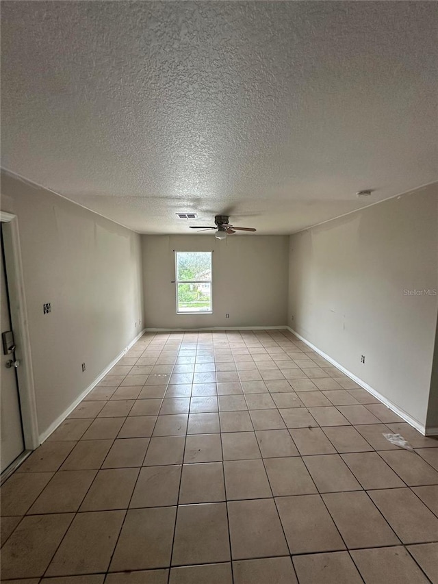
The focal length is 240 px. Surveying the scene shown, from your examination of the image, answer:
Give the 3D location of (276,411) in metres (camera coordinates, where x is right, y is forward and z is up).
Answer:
(0.62, 2.64, -1.28)

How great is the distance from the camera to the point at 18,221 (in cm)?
191

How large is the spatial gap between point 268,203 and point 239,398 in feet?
7.62

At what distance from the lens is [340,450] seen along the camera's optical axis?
2086 millimetres

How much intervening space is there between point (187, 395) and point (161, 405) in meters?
0.35

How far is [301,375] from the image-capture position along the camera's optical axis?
137 inches

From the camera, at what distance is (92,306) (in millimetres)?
3098

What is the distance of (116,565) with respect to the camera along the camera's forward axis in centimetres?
129

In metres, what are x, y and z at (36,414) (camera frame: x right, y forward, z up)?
(-1.57, 2.11, -1.06)

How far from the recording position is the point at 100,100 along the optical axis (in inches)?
41.1

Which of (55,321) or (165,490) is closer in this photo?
(165,490)

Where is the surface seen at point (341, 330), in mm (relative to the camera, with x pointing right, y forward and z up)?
(1799, 3607, -564)

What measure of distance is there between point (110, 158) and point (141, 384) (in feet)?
8.87

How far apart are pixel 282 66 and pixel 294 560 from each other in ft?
7.54

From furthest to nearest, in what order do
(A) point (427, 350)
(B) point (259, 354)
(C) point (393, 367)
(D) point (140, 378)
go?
1. (B) point (259, 354)
2. (D) point (140, 378)
3. (C) point (393, 367)
4. (A) point (427, 350)

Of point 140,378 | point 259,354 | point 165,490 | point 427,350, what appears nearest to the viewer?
point 165,490

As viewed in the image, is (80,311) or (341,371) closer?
(80,311)

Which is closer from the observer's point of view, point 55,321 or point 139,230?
point 55,321

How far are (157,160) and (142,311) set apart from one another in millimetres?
4431

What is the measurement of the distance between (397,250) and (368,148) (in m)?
1.43

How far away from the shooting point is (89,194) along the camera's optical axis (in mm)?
2465

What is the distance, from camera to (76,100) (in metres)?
1.04

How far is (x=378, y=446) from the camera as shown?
2139 mm
